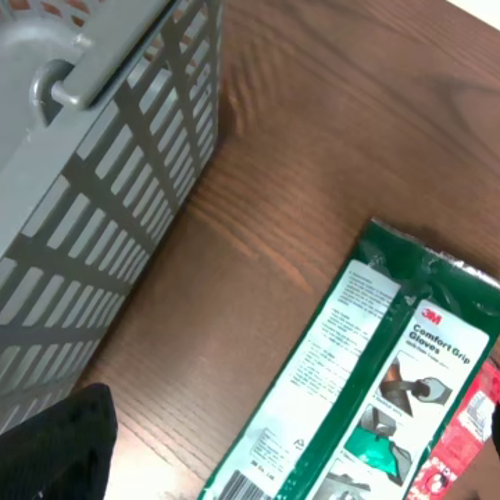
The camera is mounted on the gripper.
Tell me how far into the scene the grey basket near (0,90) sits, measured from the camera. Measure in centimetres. 41 cm
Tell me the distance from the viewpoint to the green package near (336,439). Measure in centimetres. 35 cm
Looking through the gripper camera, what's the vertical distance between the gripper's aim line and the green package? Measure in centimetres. 21 cm down
